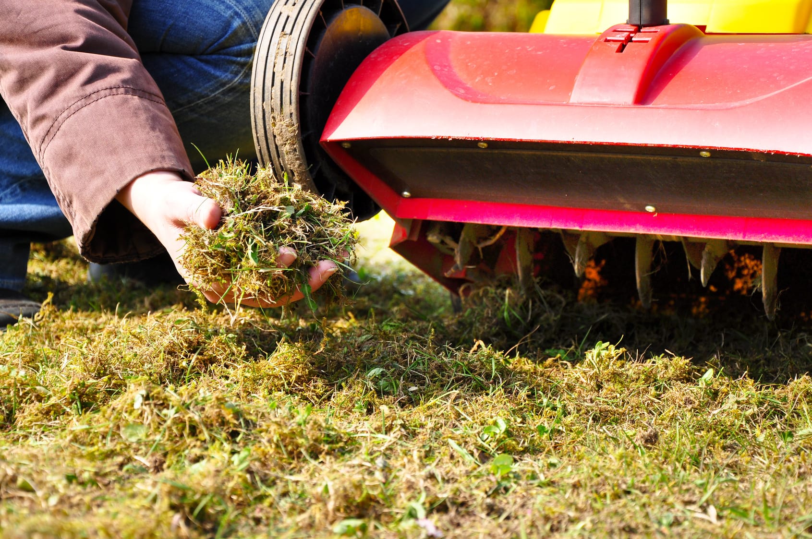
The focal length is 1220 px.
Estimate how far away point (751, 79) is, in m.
0.788
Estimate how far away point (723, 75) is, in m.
0.799
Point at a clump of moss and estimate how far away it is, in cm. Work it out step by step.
Pixel: (265, 234)
Opposite edges: (187, 226), (353, 251)
Size in the image = sqrt((353 - 187)^2 + (251 - 226)^2) = 168 px
Real size ≈ 10.7 cm
Depth = focal length * real size / size in the image = 1220 * 10.7 / 168 = 77.7 cm
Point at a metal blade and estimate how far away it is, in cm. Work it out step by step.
Pixel: (769, 279)
Opposite edges: (769, 319), (770, 244)
Size in the image = sqrt((770 - 769)^2 + (319 - 244)^2) = 75 px
Real size ≈ 5.4 cm
Depth = focal length * real size / size in the image = 1220 * 5.4 / 75 = 87.8 cm
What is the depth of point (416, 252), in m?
0.993
